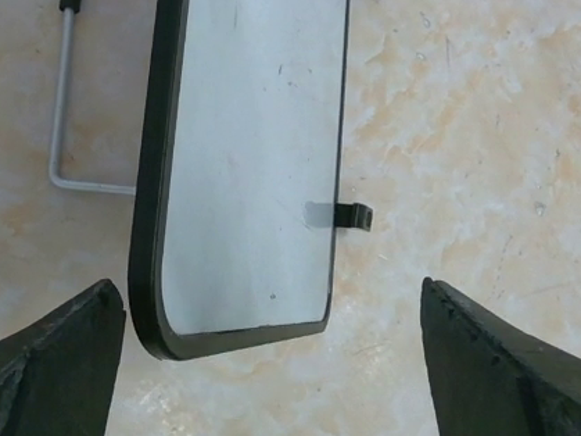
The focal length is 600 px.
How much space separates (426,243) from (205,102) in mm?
256

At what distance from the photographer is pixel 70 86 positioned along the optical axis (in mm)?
300

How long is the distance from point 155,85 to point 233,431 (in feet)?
0.772

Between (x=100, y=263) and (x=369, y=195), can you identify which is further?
(x=369, y=195)

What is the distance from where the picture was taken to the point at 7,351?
3.85 inches

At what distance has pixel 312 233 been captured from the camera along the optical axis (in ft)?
0.897

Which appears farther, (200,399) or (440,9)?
(440,9)

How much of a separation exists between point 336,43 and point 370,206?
0.098m

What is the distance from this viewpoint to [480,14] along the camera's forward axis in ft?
1.335

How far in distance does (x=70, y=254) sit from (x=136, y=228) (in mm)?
191

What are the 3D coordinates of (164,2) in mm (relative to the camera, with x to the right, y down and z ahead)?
(-26, -45, 123)

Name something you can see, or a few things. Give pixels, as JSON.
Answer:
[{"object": "wire stand", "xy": [64, 96]}]

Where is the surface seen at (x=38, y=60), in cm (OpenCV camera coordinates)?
(-12.7, -7.9, 29.5)

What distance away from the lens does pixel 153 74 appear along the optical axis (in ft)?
0.396

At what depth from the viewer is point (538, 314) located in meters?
0.394

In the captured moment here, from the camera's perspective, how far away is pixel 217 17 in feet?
0.463

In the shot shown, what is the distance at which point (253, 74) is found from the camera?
173 millimetres
